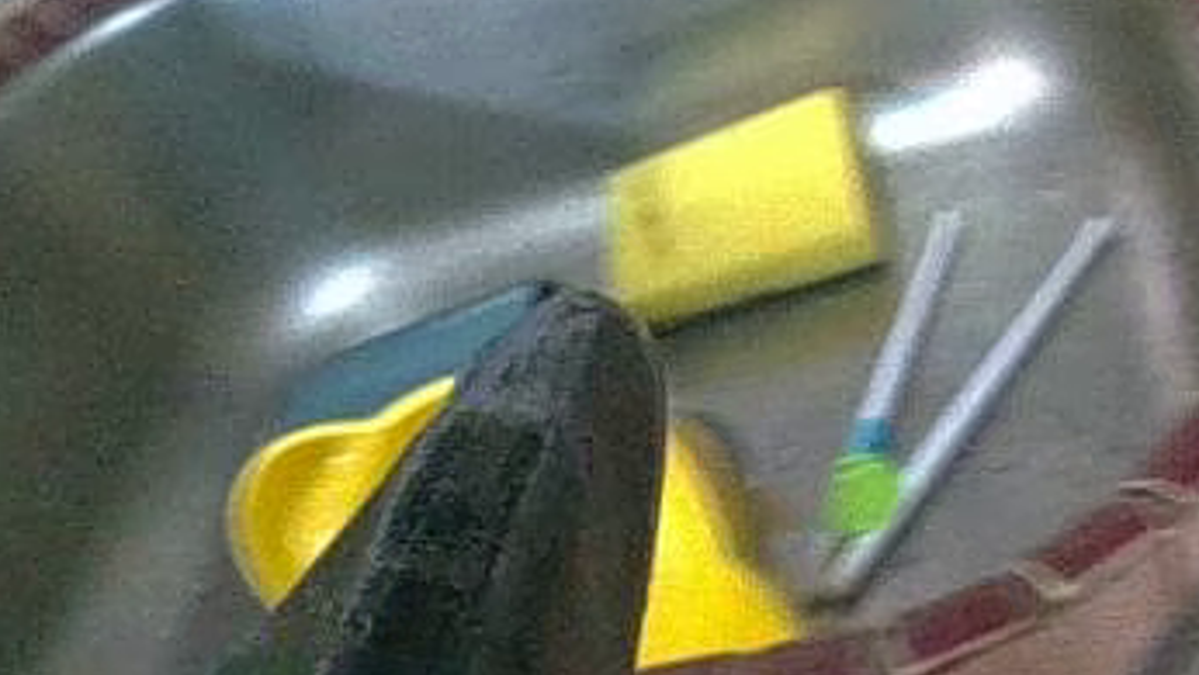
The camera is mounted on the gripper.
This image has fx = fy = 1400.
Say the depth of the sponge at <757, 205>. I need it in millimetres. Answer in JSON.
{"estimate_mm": 478}
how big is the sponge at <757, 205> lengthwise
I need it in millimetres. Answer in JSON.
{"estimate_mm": 94}
